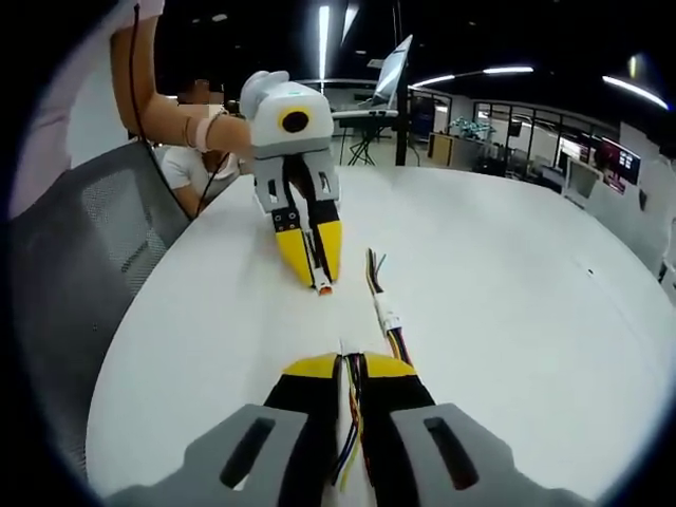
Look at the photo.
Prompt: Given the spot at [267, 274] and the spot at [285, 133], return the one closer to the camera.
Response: spot at [285, 133]

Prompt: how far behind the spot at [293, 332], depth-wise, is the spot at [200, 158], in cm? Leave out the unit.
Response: 46.1

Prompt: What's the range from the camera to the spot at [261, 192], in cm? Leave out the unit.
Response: 18.5

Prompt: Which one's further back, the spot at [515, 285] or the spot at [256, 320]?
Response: spot at [515, 285]

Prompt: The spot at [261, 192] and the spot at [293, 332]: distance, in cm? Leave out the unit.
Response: 12.4

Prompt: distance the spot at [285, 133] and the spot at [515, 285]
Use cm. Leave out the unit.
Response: 26.1

